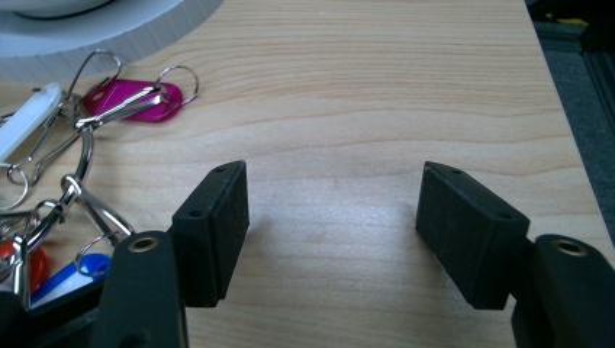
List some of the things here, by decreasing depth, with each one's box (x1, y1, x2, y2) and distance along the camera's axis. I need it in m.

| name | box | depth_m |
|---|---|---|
| white round base | [0, 0, 223, 83] | 0.145 |
| red plastic key tag | [81, 65, 199, 122] | 0.134 |
| white plastic key tag | [0, 83, 62, 162] | 0.123 |
| metal key ring | [73, 232, 119, 277] | 0.108 |
| metal key ring | [28, 126, 94, 251] | 0.108 |
| red plastic key tag | [0, 242, 49, 293] | 0.102 |
| blue plastic key tag | [30, 254, 110, 307] | 0.101 |

